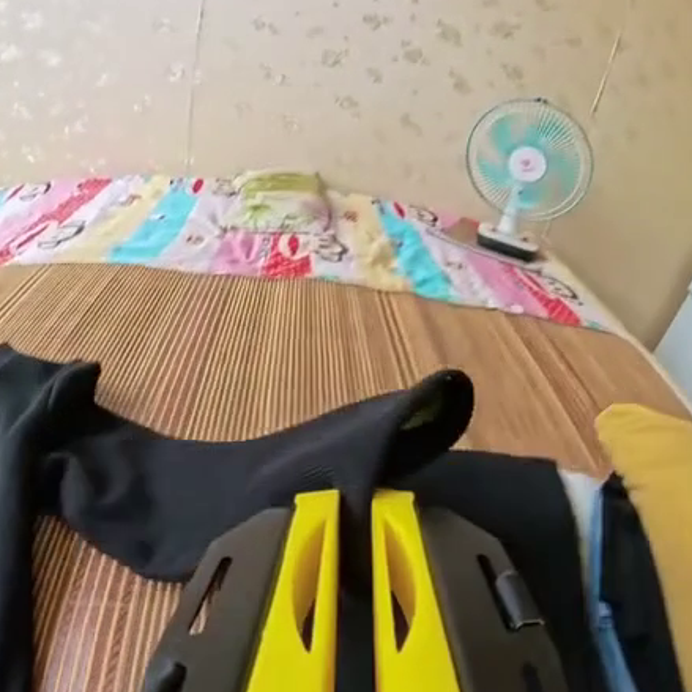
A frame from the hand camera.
Prompt: Find the depth of the point at (620, 185).
Response: Roughly 2.03 m.

Prompt: What distance separates the point at (620, 185) from the point at (527, 204)?
Response: Roughly 0.78 m.

Prompt: How far from the camera would you say the point at (306, 361) is?
Response: Roughly 0.84 m.

Prompt: Along the viewing direction, how far away is the point at (279, 223)?
Response: Roughly 1.52 m.

Prompt: Depth reading at the point at (588, 426)?
Response: Roughly 0.82 m.

Prompt: The point at (686, 358) from the point at (279, 223), distance?
Response: Roughly 2.33 m.

Prompt: Give me the range from the camera to the point at (527, 204).
Response: Roughly 1.72 m.

Prompt: Looking at this photo, would you say the point at (683, 461) is nearer to the camera than the point at (686, 358)? (Y/N)
Response: Y.

